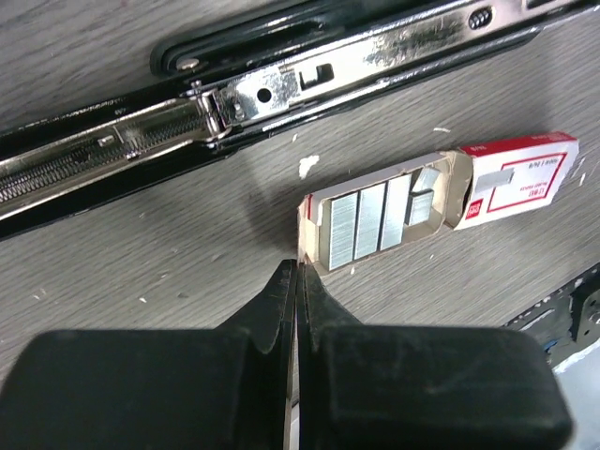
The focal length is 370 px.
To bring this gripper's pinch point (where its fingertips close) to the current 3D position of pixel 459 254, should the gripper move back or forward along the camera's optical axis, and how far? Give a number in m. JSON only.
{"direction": "forward", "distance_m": 0.058}

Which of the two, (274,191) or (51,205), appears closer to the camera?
(51,205)

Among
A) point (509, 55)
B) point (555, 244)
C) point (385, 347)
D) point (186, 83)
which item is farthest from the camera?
point (555, 244)

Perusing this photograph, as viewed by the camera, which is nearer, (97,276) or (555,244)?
(97,276)

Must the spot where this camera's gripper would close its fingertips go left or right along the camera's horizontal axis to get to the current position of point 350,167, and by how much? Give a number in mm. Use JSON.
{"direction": "right", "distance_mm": 23}

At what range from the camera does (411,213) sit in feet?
0.536

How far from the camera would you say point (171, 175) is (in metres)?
0.096

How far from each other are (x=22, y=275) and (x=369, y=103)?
0.449 ft

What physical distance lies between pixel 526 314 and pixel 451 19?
0.243 metres

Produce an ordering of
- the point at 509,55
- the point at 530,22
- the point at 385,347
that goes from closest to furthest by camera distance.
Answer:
the point at 385,347 < the point at 530,22 < the point at 509,55

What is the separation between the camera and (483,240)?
20.9 cm

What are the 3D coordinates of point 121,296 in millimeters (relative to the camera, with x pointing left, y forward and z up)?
(68, 139, -27)

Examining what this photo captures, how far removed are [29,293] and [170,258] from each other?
0.047 metres

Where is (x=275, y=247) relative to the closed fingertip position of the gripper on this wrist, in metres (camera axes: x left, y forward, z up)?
(0.008, 0.006, 0.008)

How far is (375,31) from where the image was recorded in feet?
0.329

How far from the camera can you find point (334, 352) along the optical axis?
0.035 meters

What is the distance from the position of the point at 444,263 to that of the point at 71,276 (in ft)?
0.589

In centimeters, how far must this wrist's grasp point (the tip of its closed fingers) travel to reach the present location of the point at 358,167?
4.9

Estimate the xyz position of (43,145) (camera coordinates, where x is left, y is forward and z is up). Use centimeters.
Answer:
(6.1, 8.7, 1.9)

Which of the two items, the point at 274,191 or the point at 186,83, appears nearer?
the point at 186,83

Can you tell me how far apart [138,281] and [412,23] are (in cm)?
12.7

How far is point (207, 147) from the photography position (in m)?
0.098

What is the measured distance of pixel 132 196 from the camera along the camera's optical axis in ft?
0.405

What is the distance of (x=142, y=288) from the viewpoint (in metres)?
0.141

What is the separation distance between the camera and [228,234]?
144mm

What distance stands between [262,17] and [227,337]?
0.105 meters

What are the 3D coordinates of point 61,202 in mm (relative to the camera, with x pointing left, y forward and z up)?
(60, 92, 6)
